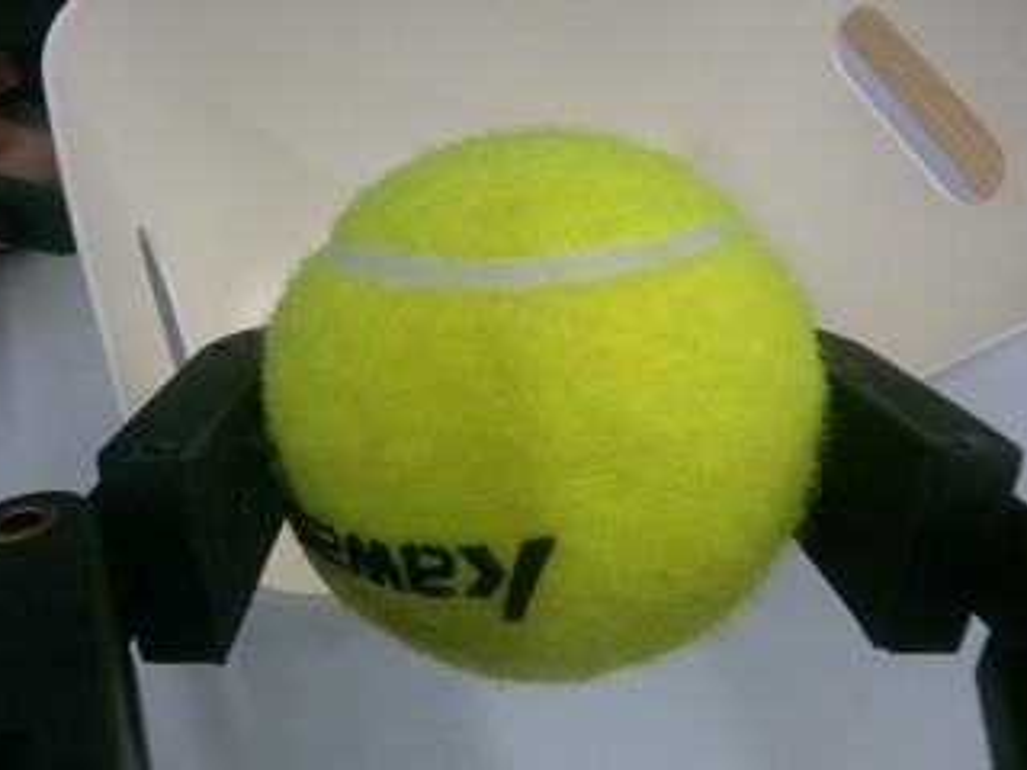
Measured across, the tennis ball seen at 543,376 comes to 6cm.
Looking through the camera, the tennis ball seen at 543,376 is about 6cm away.
